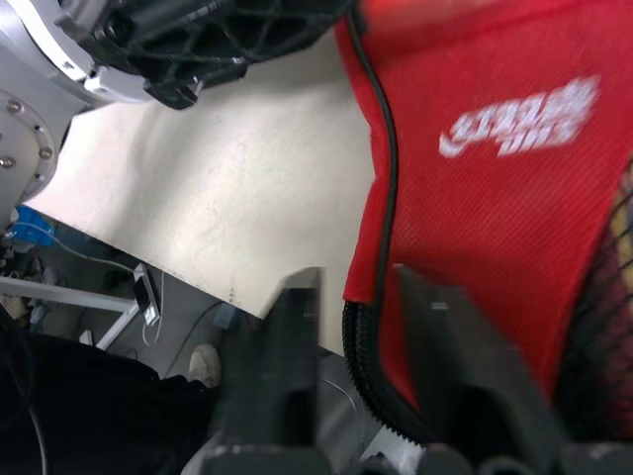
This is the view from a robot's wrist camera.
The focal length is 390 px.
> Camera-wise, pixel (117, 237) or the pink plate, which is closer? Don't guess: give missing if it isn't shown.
missing
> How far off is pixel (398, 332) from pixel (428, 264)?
Just about 0.020 m.
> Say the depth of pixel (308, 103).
Around 0.176 m.
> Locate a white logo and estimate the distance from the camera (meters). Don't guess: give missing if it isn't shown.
(519, 120), 0.104 m
